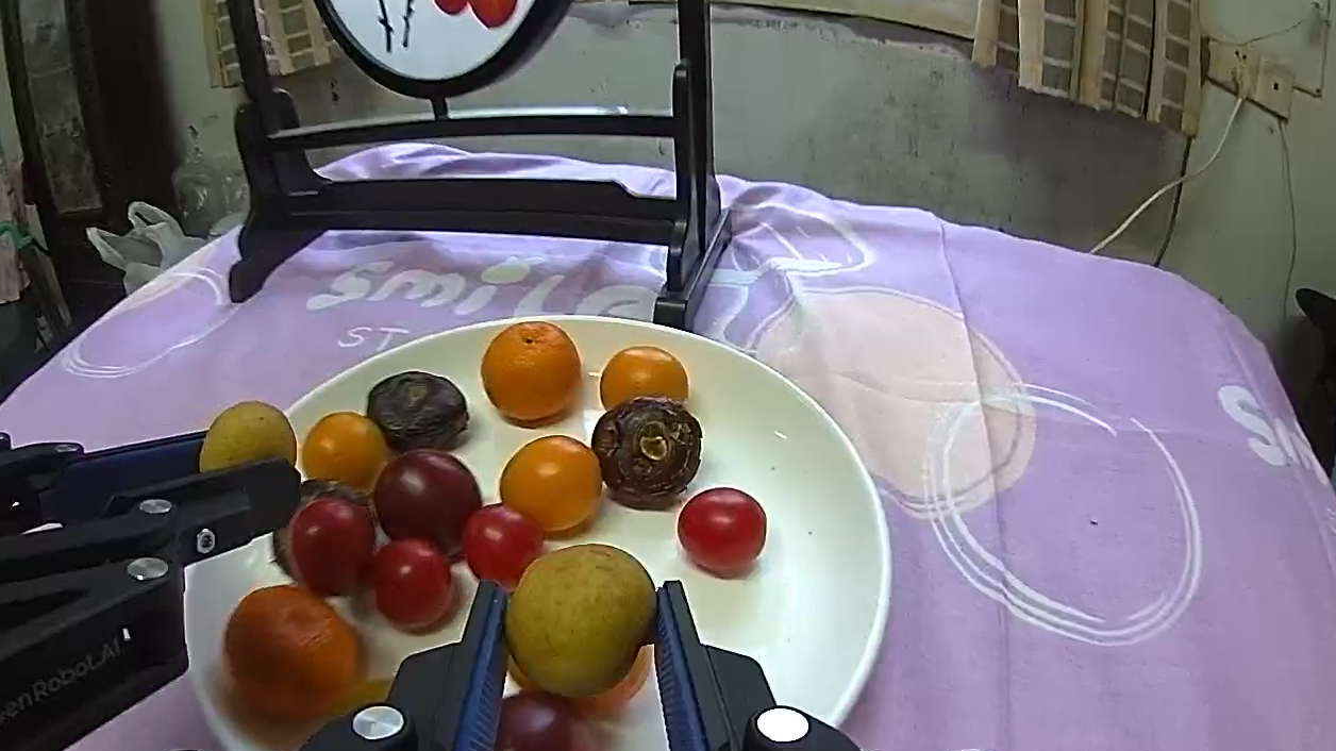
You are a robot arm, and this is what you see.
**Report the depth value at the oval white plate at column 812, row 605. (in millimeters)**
In this image, the depth of the oval white plate at column 812, row 605 is roughly 208 millimeters.

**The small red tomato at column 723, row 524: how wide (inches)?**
For the small red tomato at column 723, row 524, the width is 1.2 inches.

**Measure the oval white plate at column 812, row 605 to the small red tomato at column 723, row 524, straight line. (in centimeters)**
The 3D distance between the oval white plate at column 812, row 605 and the small red tomato at column 723, row 524 comes to 4.2 centimeters.

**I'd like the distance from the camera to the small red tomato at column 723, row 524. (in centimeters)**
In this image, the depth of the small red tomato at column 723, row 524 is roughly 21.8 centimeters.

